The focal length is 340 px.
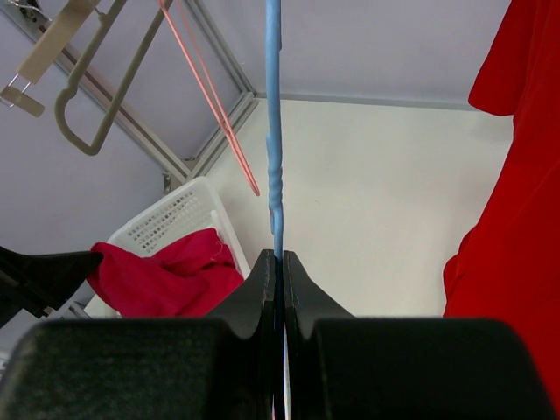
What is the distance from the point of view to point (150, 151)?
74.5cm

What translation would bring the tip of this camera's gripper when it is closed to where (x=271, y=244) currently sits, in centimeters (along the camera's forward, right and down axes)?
(51.0, -2.1, 4.0)

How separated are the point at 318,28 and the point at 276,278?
2.388 ft

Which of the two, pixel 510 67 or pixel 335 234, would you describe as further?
pixel 335 234

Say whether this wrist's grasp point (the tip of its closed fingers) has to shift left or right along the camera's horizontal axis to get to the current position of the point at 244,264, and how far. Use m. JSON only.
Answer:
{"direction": "left", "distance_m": 0.058}

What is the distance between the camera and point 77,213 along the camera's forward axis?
2.345ft

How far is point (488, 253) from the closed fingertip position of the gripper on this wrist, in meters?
0.335

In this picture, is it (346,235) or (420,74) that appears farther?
(420,74)

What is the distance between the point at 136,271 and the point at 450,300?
0.422 meters

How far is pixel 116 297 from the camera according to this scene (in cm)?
45.1

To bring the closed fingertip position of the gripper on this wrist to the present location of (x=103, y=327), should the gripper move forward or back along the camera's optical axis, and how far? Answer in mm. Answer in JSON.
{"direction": "back", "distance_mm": 116}

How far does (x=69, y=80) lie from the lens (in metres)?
0.387

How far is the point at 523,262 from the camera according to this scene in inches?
13.26

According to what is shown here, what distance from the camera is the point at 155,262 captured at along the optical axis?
53.9 cm

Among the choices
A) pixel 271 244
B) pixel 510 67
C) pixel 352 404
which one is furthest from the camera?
pixel 271 244

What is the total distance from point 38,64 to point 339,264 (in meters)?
0.560

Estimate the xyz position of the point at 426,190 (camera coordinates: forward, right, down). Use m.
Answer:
(0.590, 0.247, -0.040)

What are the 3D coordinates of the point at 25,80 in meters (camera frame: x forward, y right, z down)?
(0.514, -0.391, -0.203)

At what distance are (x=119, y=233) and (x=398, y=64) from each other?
660mm

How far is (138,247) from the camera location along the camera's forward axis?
2.392 ft

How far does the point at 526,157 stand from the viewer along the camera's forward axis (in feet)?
1.164

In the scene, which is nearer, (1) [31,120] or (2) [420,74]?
(1) [31,120]

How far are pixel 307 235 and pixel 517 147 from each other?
357mm

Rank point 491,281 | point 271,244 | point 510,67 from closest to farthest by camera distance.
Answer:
point 491,281, point 510,67, point 271,244

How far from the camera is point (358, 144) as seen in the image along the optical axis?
71.5cm

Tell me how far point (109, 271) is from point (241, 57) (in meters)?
0.688

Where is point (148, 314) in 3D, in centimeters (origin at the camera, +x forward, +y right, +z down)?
(46.4, -18.4, 13.7)
